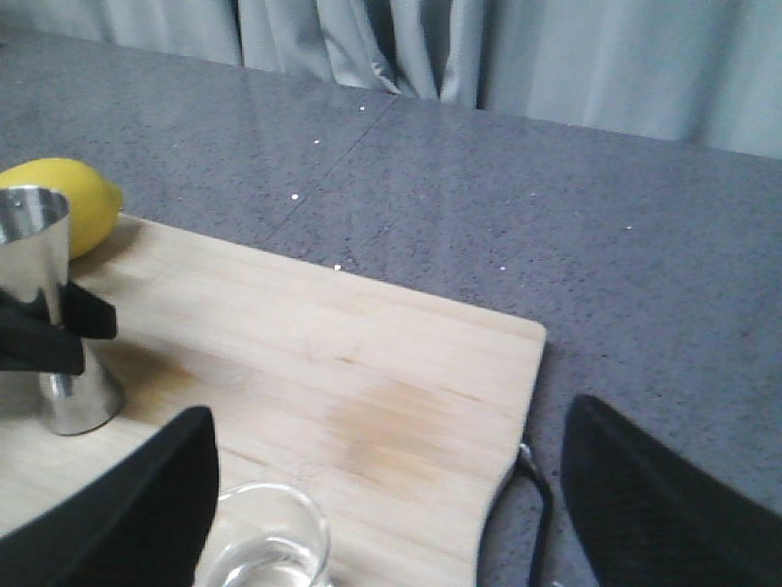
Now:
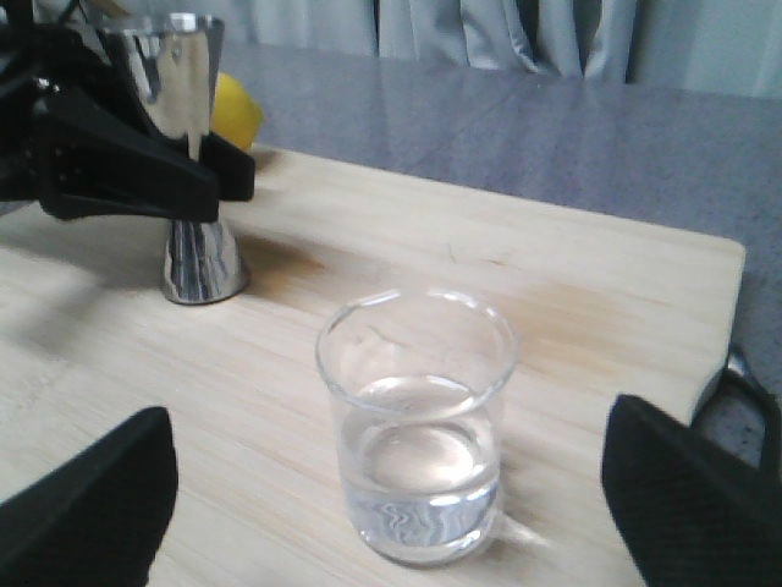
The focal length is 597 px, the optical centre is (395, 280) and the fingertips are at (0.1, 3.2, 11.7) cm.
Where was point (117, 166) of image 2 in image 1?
out of view
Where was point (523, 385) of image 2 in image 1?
[361, 499]
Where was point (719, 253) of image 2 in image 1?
[524, 339]
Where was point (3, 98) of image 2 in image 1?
out of view
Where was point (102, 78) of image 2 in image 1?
out of view
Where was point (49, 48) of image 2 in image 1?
out of view
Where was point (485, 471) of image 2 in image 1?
out of view
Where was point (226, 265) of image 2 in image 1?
[100, 396]
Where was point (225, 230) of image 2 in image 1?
[94, 366]
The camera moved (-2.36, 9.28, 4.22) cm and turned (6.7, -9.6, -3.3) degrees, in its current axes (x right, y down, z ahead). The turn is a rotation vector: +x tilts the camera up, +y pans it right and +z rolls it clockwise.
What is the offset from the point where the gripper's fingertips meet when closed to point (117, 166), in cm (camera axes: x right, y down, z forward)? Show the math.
Match in image 1: out of view, so can't triangulate
Estimated depth ≈ 24.6 cm
Right of the camera ≈ -11.3 cm
Down from the camera ≈ -4.6 cm
From the fingertips = (right, down, depth) - fingertips = (-11.3, -4.6, 24.6) - (0.1, 3.2, 11.7) = (-11.4, -7.8, 12.9) cm
Between the fingers? no
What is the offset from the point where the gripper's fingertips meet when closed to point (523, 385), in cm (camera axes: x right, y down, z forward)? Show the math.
Match in image 1: (361, 499)
Lens distortion: small
Without the rotation = (361, 499) rotated by (-6.7, 9.6, 3.3) degrees = (447, 583)
Parallax in y = 583 - 385 = 198 px
Pixels from centre = 583 - 280 = 303 px
Depth = (focal length × move down - pixels from centre × move ahead) / parallax = (597 × 9.28 - 303 × 4.22) / 198 = (5540.16 - 1278.66) / 198 = 4261.5 / 198 = 21.5 cm
Right of the camera = (x - centre x) × depth / focal length = (523 - 395) × 21.5 / 597 = 4.6 cm
Down from the camera = (y - centre y) × depth / focal length = (385 - 280) × 21.5 / 597 = 3.8 cm
From the fingertips = (right, down, depth) - fingertips = (4.6, 3.8, 21.5) - (0.1, 3.2, 11.7) = (4.5, 0.6, 9.8) cm
Between the fingers? no
